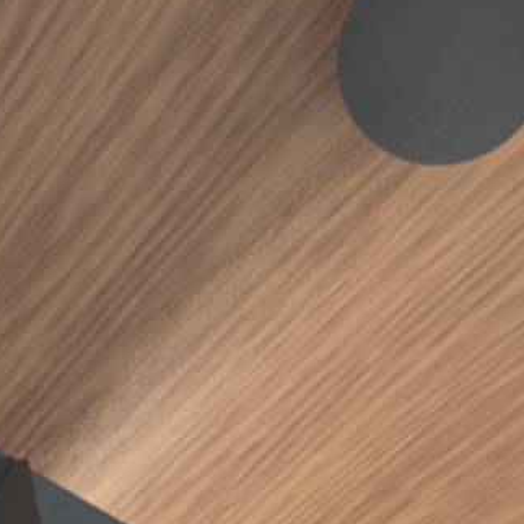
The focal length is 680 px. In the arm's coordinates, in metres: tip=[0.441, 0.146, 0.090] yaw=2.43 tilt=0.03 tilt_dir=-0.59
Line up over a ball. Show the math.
Ball: pixel (443, 56)
Where the gripper would land: (303, 167)
Gap right in the image ~ 0.032 m
Gap up in the image ~ 0.047 m
Image right, in the arm's axes = (cos(yaw), sin(yaw)) = (cos(2.43), sin(2.43)) = (-0.757, 0.653)
Image up, in the arm's axes = (-sin(yaw), cos(yaw)) = (-0.653, -0.757)
Move = gap right * image right + gap up * image up = 0.032 * (-0.757, 0.653) + 0.047 * (-0.653, -0.757) = (-0.055, -0.015) m
New position = tip + move = (0.441, 0.146) + (-0.055, -0.015) = (0.386, 0.131) m
Length of the move = sqrt((-0.055)**2 + (-0.015)**2) = 0.057 m
Lined up before moving (within 0.02 m)? 0.057 >= 0.02, so no
